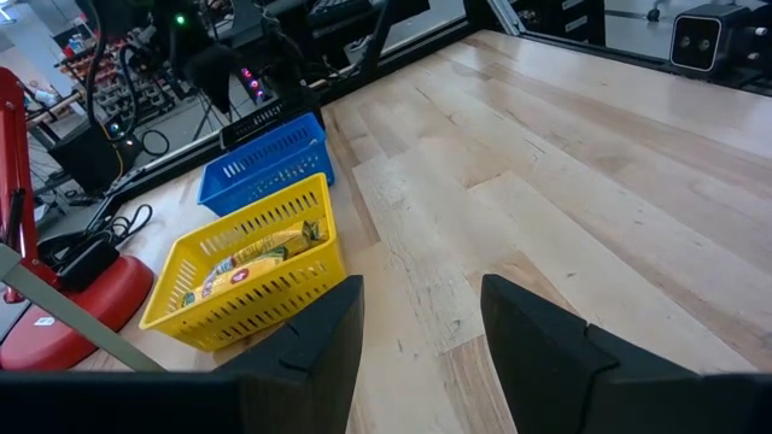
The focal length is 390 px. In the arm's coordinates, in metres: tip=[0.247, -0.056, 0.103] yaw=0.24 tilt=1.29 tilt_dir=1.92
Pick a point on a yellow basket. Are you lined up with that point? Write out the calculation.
Yellow basket: pixel (247, 280)
Going straight down, the gripper lands: below the picture
Error right in the picture ≈ -0.143 m
Error up in the picture ≈ 0.113 m
Picture right, in the arm's axes = (cos(yaw), sin(yaw)) = (cos(0.24), sin(0.24)) = (0.971, 0.238)
Picture up, in the arm's axes = (-sin(yaw), cos(yaw)) = (-0.238, 0.971)
Move = error right · picture right + error up · picture up = -0.143 · (0.971, 0.238) + 0.113 · (-0.238, 0.971) = (-0.166, 0.076) m
Target = tip + move = (0.247, -0.056) + (-0.166, 0.076) = (0.081, 0.020) m
Length of the move = √((-0.166)² + 0.076²) = 0.183 m
Lined up (within 0.02 m)? 0.183 ≥ 0.02, so no
